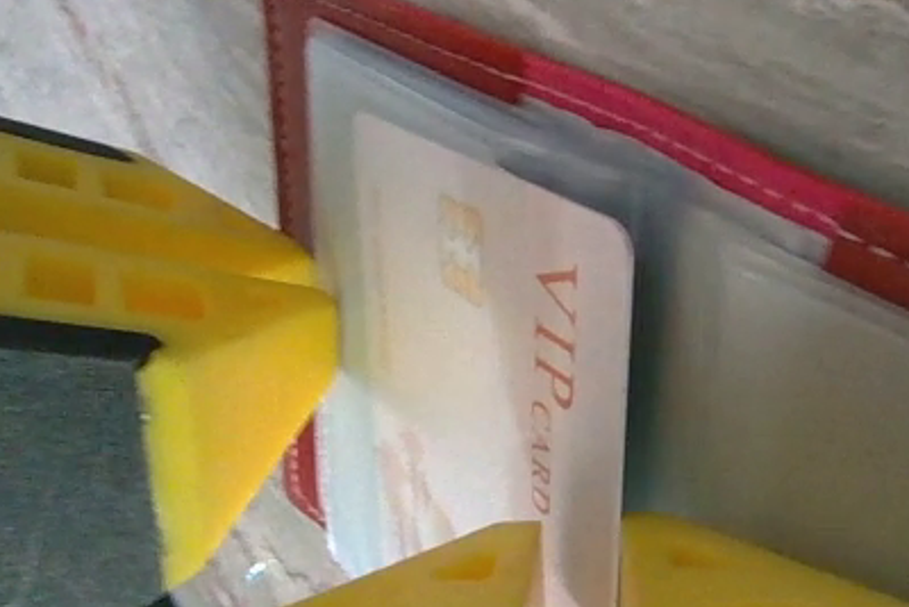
Input: What 3D move, in the hand's own frame, puts the fingertips on the white VIP credit card near [501, 335] in centimetres? Round it. Reply in plain English.
Output: You'd move 1 centimetre left, 2 centimetres up and 2 centimetres forward.
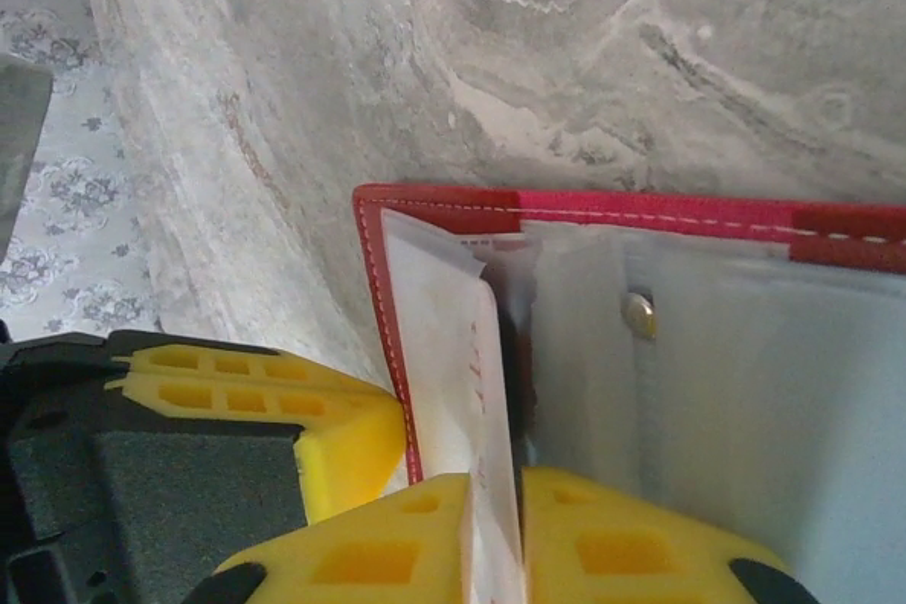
Input: What 3D move, in the hand's own frame, puts the fingertips on the thin pale sheet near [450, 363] in centimetres? Round it. Reply in plain English.
Output: You'd move 1 centimetre left, 1 centimetre up and 2 centimetres forward.
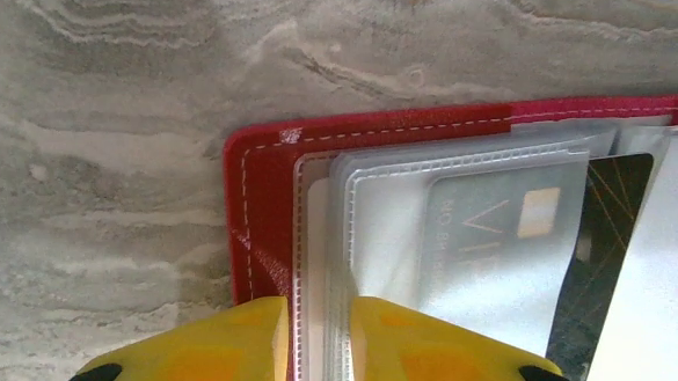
Input: What 3D move, in the hand's own frame, puts the fingertips on the open red card holder near [262, 220] in centimetres? Round it. Reply in plain English.
Output: You'd move 1 centimetre left, 2 centimetres up and 0 centimetres forward.
